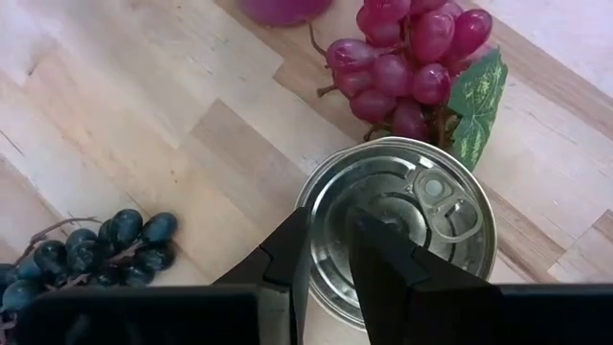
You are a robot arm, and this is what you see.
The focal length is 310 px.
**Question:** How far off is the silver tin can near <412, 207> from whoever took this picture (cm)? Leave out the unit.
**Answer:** 13.4

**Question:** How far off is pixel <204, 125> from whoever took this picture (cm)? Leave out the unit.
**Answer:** 19.6

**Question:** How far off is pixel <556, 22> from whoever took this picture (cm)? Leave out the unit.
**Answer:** 16.1

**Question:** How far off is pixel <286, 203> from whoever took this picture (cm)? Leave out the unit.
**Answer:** 18.8

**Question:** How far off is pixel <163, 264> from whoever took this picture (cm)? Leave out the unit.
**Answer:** 18.6

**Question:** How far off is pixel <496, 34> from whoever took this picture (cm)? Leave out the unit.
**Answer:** 16.6

